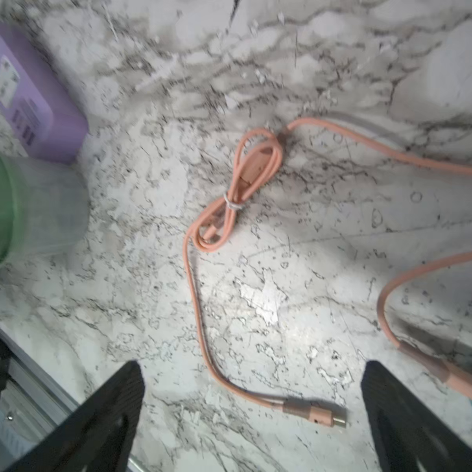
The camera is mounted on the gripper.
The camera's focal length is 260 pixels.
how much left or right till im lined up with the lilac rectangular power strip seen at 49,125 0.177 m to the left, more or less.
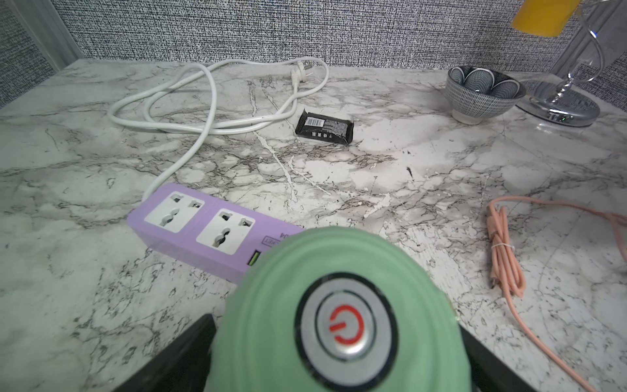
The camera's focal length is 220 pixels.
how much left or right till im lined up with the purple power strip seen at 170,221 0.118 m to the left, more or less.
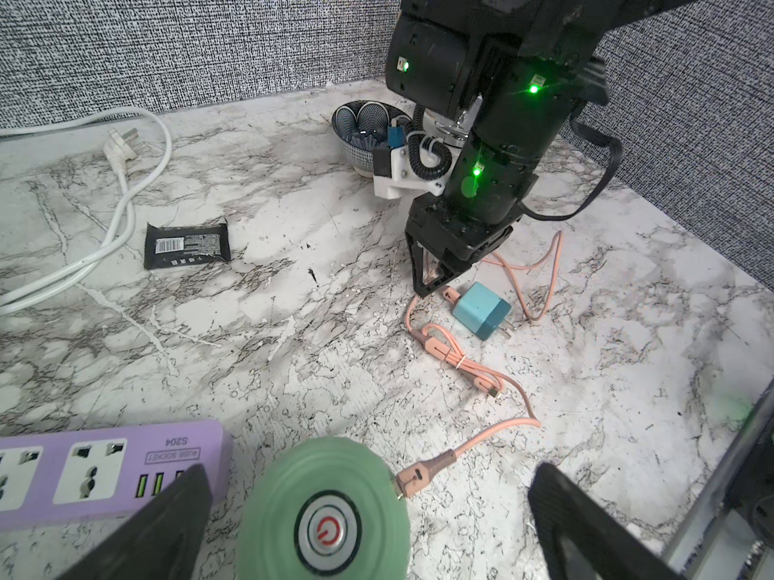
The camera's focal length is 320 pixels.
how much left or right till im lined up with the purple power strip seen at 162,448 0.134 m to the left, more or less.
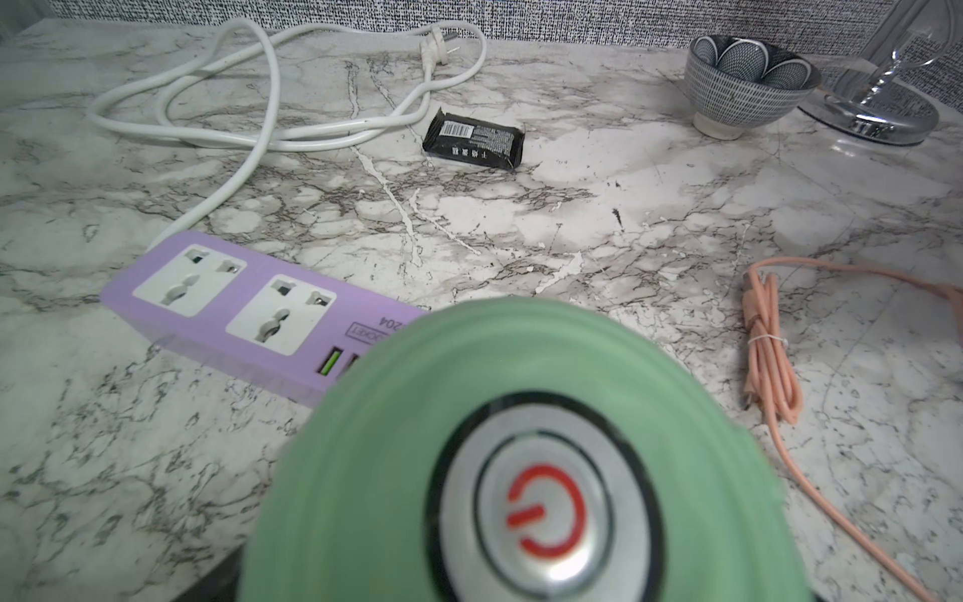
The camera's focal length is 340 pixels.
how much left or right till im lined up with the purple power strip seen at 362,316 0.057 m to the left, more or less.
